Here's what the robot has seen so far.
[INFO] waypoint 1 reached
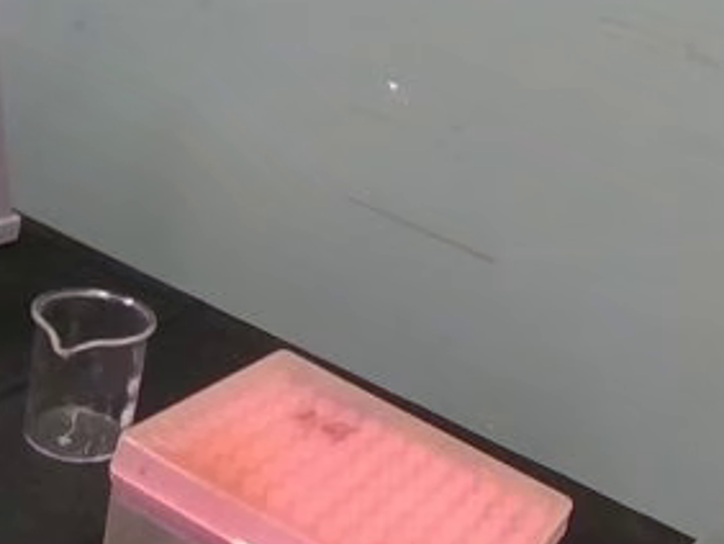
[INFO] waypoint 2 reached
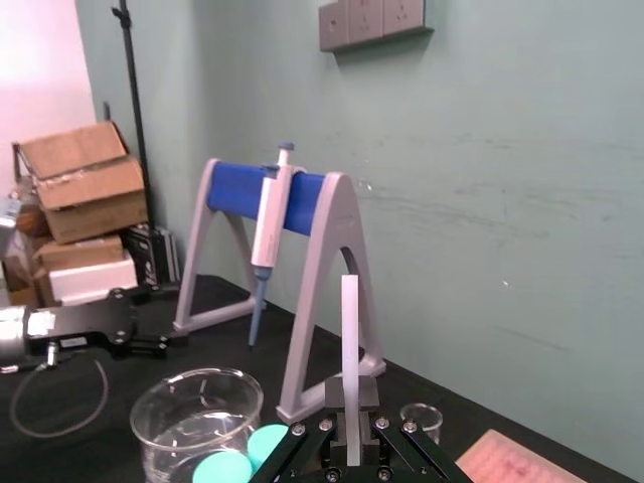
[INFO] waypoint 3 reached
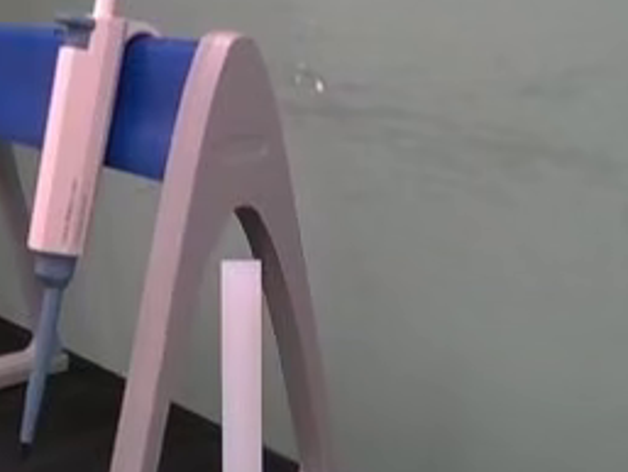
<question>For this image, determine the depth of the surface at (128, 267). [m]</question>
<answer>About 1.152 m</answer>
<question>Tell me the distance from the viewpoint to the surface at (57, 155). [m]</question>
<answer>About 0.462 m</answer>
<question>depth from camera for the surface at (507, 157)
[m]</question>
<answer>About 0.776 m</answer>
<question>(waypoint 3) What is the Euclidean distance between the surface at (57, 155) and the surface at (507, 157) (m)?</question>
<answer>About 0.418 m</answer>
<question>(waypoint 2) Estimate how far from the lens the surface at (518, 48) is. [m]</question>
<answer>About 0.601 m</answer>
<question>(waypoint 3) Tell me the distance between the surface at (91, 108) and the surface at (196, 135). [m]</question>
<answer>About 0.069 m</answer>
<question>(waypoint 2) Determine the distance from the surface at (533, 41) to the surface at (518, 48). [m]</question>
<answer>About 0.022 m</answer>
